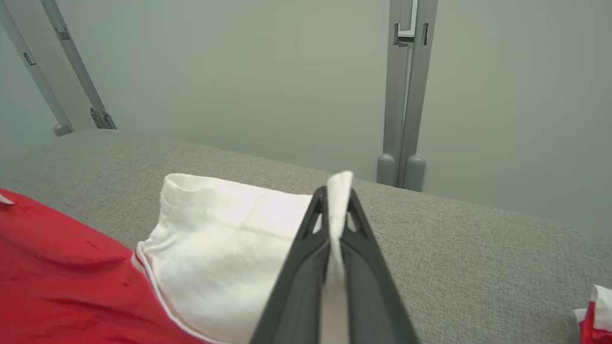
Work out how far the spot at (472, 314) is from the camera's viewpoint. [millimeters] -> Maybe 206 millimeters.
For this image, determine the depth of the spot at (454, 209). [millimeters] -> Maybe 297 millimeters.
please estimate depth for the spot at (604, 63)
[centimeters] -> About 36.4 centimeters.
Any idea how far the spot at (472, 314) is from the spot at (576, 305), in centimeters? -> Close to 8.2 centimeters.
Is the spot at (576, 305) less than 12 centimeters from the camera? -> no
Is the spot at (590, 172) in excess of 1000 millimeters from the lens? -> no
